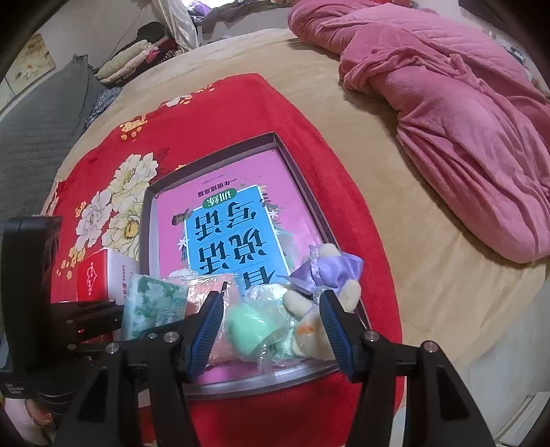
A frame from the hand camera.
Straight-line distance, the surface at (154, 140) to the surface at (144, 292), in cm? 43.0 cm
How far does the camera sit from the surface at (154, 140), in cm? 40.2 cm
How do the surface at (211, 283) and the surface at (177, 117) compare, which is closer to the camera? the surface at (211, 283)
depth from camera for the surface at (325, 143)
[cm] 29.0 cm
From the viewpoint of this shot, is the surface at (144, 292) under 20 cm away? yes
